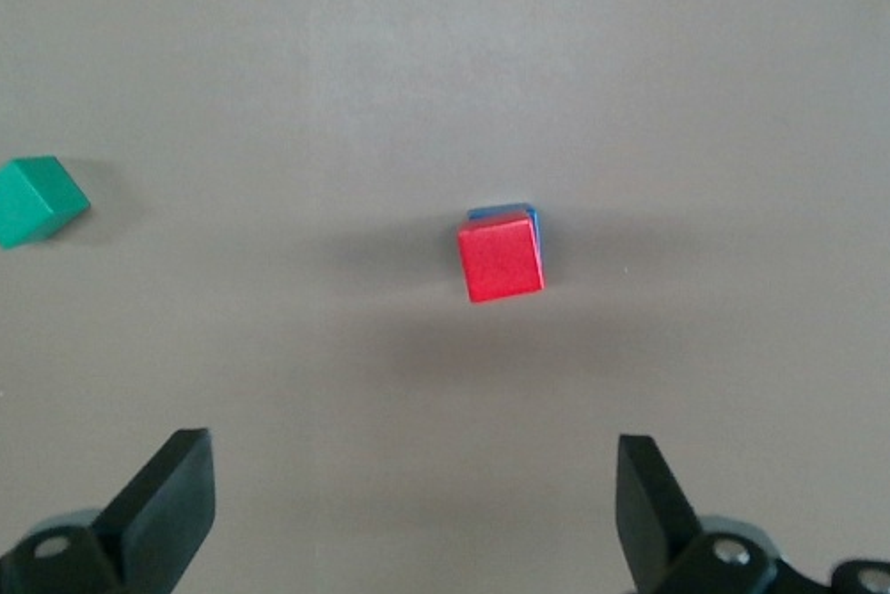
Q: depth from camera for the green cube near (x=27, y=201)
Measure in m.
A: 0.490 m
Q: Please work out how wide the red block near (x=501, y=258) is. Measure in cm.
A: 4.9 cm
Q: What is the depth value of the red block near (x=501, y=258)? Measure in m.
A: 0.444 m
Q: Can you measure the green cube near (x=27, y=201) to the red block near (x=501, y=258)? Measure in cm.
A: 34.4 cm
